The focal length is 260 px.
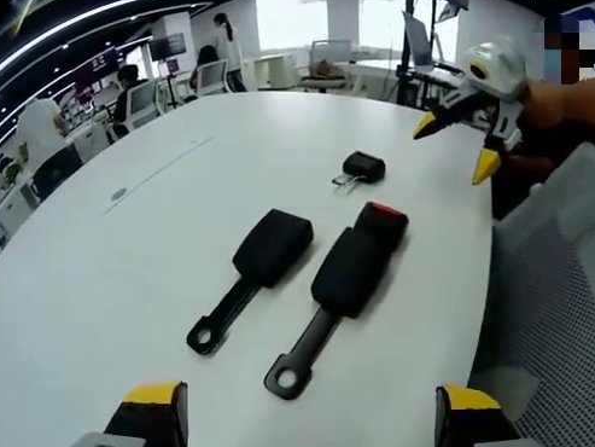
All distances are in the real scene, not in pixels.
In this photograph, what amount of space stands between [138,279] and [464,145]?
603 millimetres

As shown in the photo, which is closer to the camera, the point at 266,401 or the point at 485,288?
the point at 266,401

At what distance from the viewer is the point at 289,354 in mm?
165

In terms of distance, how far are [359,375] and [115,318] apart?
236mm

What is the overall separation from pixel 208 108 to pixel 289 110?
1.048 feet

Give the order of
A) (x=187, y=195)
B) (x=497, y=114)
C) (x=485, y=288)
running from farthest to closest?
(x=187, y=195)
(x=497, y=114)
(x=485, y=288)

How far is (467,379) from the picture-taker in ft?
0.447

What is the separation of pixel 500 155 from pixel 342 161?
0.757ft

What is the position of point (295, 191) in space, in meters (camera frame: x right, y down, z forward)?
(-0.003, -0.041, 0.325)

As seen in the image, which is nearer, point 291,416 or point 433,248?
point 291,416

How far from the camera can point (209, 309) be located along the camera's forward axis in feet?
0.672

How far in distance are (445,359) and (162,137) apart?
2.397ft

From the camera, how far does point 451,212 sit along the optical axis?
0.922 feet

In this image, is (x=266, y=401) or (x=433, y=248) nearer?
(x=266, y=401)

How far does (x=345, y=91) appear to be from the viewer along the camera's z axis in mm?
2305

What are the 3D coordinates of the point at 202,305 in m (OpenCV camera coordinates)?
(-0.086, 0.070, 0.209)

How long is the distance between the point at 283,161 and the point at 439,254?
26.1 centimetres

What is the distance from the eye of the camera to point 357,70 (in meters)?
1.703

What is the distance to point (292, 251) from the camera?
229mm

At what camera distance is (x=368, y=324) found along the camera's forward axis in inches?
7.28

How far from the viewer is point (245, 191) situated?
33.5 centimetres

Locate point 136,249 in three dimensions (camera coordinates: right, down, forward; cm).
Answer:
(-19.9, 2.5, 27.2)

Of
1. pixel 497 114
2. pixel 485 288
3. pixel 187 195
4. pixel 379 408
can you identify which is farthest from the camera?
pixel 187 195
